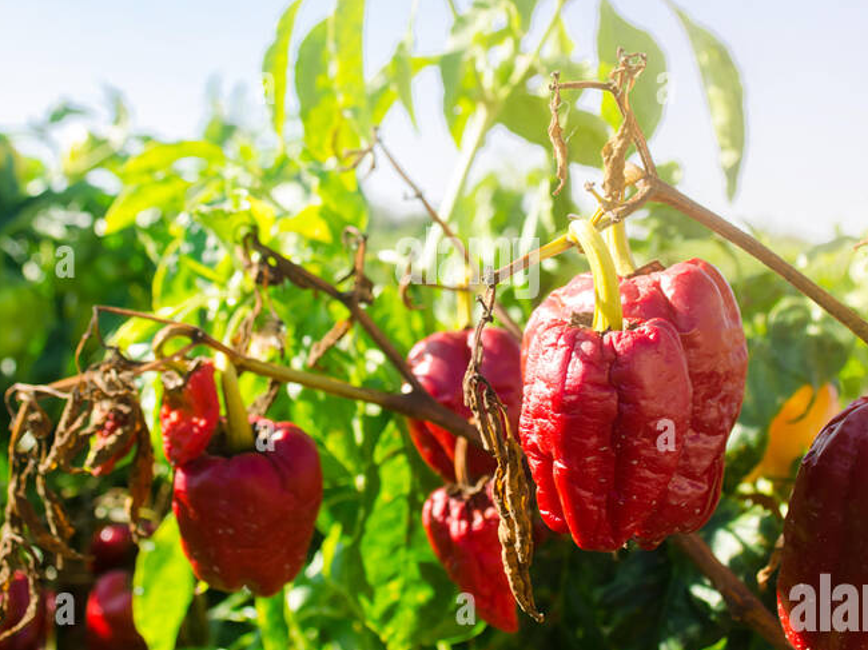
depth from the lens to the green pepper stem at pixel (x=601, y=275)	44.4 cm
